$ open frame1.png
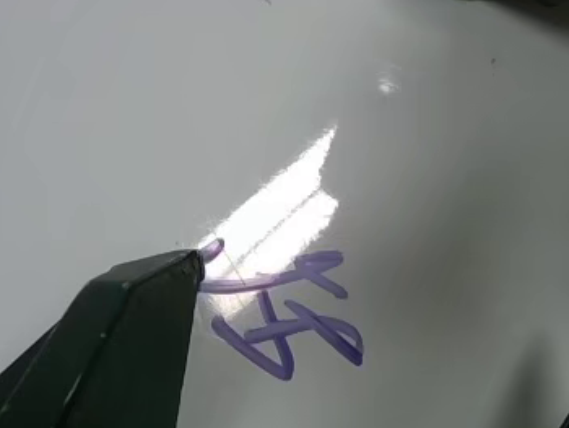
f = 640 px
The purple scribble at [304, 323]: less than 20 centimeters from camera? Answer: Yes.
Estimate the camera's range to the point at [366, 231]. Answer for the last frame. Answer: 12.5 centimeters.
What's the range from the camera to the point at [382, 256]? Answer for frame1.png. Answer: 12.3 centimeters.
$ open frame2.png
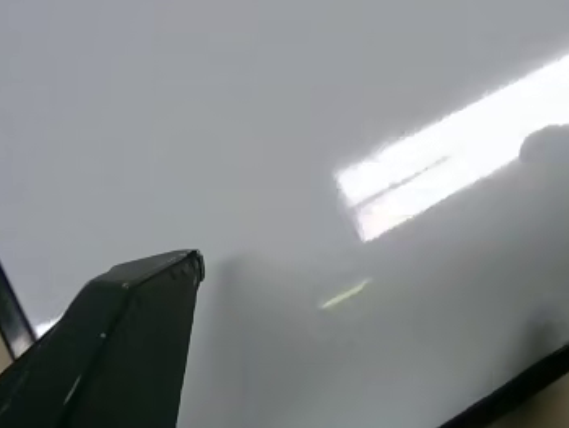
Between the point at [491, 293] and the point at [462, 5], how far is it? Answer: 6.1 centimeters.
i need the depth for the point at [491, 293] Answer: 11.6 centimeters.
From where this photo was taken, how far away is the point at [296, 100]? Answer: 13.0 centimeters.
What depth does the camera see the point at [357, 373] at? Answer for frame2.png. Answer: 11.5 centimeters.
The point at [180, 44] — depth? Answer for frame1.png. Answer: 13.4 centimeters.
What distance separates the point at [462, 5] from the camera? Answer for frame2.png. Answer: 13.2 centimeters.
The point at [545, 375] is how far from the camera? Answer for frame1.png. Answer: 11.8 centimeters.
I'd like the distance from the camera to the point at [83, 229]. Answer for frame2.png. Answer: 12.5 centimeters.
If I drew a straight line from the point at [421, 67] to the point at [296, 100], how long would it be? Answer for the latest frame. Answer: 2.6 centimeters.
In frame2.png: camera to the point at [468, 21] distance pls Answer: 13.1 centimeters.
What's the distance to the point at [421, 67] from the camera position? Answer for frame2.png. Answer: 12.9 centimeters.
